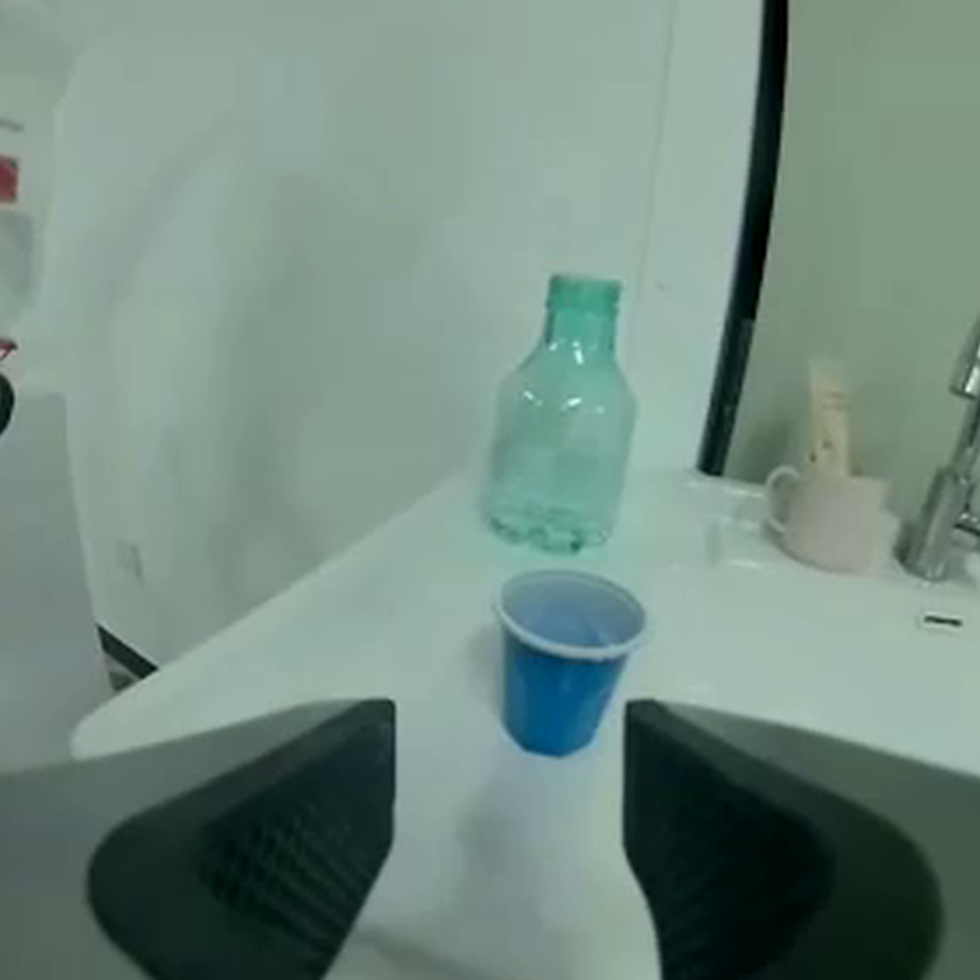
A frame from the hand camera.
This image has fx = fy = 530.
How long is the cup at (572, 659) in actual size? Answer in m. 0.094 meters.
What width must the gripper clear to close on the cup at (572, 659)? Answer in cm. 5.5 centimeters.
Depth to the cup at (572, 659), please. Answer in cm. 22.4 centimeters.
